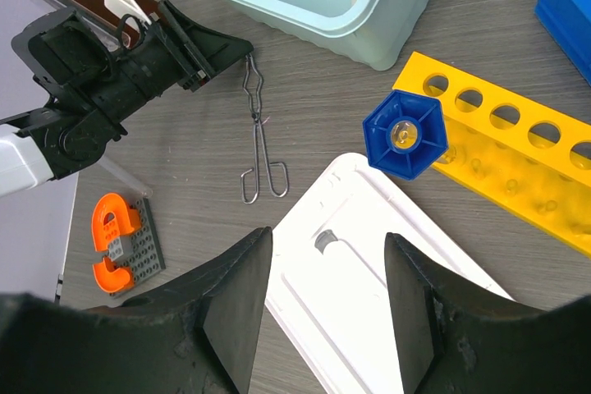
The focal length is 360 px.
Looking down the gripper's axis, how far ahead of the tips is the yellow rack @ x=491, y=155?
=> About 17.2 centimetres along the axis.
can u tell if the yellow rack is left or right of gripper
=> It's right for the yellow rack.
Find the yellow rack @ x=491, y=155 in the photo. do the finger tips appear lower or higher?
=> The finger tips are lower in the photo.
